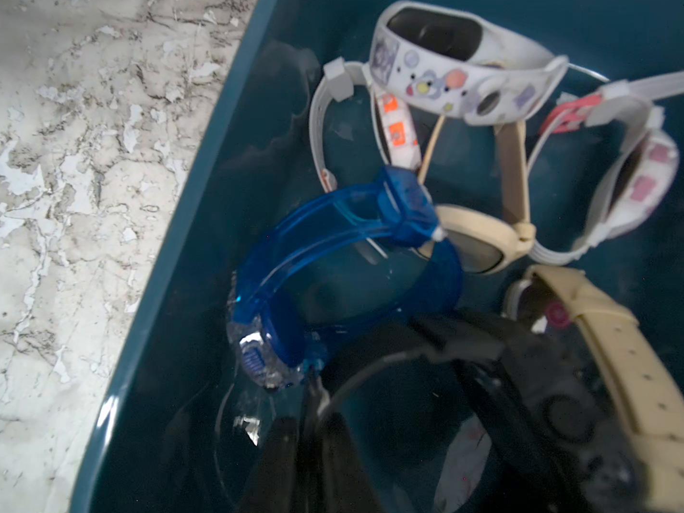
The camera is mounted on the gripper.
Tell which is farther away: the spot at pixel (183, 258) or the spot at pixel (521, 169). spot at pixel (521, 169)
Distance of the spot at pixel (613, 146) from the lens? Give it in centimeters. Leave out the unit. 15.4
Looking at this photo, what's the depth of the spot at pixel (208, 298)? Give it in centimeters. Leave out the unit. 9.8
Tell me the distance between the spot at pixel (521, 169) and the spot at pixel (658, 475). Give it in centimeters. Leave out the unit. 8.7
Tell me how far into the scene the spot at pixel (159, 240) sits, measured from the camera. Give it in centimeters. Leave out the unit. 14.0
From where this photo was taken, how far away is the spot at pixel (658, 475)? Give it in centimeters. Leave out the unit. 8.5
